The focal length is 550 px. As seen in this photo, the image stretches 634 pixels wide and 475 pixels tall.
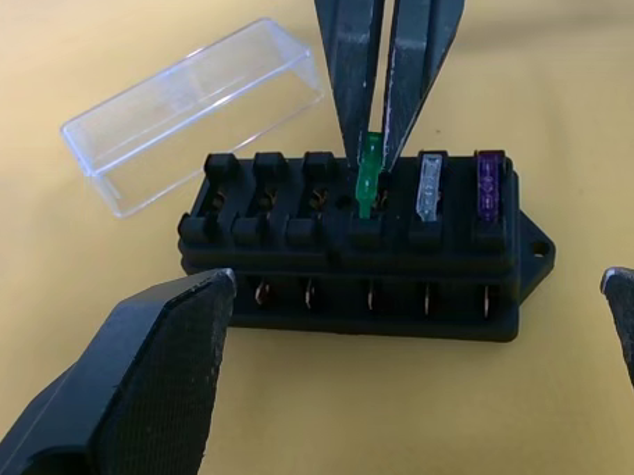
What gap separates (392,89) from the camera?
5.03 inches

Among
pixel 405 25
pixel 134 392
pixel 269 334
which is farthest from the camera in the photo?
pixel 269 334

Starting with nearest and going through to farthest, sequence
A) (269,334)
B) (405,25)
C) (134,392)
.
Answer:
(134,392) < (405,25) < (269,334)

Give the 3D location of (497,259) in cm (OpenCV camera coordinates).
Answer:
(4.5, 0.5, 13.2)

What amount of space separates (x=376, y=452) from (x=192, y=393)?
7.6 centimetres

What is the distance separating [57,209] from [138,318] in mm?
175

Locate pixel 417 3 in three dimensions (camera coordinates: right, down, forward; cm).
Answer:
(2.3, -5.3, 12.3)

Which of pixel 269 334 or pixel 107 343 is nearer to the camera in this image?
pixel 107 343

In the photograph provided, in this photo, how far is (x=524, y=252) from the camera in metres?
0.15

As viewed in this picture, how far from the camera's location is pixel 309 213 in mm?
160

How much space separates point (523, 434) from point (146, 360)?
0.10 meters

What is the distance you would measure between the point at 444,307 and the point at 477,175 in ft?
0.12

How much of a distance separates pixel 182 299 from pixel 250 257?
0.240 feet

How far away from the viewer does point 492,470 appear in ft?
0.43

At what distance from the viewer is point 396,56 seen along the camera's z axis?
0.409 feet

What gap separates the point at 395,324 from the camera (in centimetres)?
15.1

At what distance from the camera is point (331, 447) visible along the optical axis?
0.15 meters

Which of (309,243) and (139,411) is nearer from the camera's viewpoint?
(139,411)

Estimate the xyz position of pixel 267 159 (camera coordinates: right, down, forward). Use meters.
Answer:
(-0.014, -0.023, 0.166)

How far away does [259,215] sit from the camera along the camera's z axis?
16.1 cm

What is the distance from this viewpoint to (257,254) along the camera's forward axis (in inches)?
6.06

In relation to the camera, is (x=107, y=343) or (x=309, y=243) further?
(x=309, y=243)
